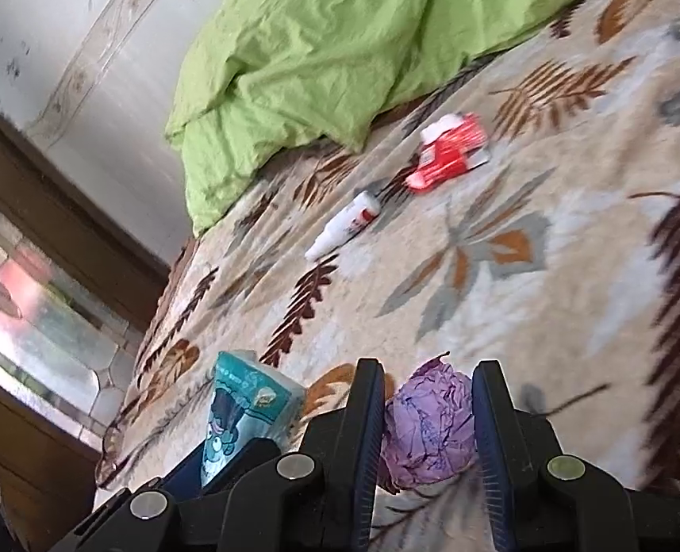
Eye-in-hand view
**Question:** Need depth of the crumpled purple paper ball @ x=432, y=435 from the camera. Answer in meters.
**Answer:** The camera is 0.110 m from the crumpled purple paper ball @ x=432, y=435.

**Question:** In the actual world, the teal bag @ x=246, y=412 is how far from the bottle @ x=345, y=225, in meters?
**Answer:** That's roughly 0.330 m.

**Question:** Where along the depth axis is point x=678, y=331, counting from the camera, in meters?
**Answer:** That's 0.195 m.

**Question:** Order the teal bag @ x=246, y=412 and the bottle @ x=345, y=225 by distance to the camera: which is closest?
**Answer:** The teal bag is closer to the camera.

**Question:** What's the depth to point x=306, y=258, in meters?
**Answer:** It's about 0.557 m away.

**Question:** Quick one: point x=316, y=329 or point x=542, y=255, which is farther out from the camera?
**Answer:** The farther one is point x=316, y=329.

**Question:** Under 1 m from the camera, point x=334, y=162?
**Answer:** yes

**Question:** Work out how far point x=154, y=111 is from the camera's viewpoint. Answer in meters.
**Answer:** Somewhere near 1.145 m.

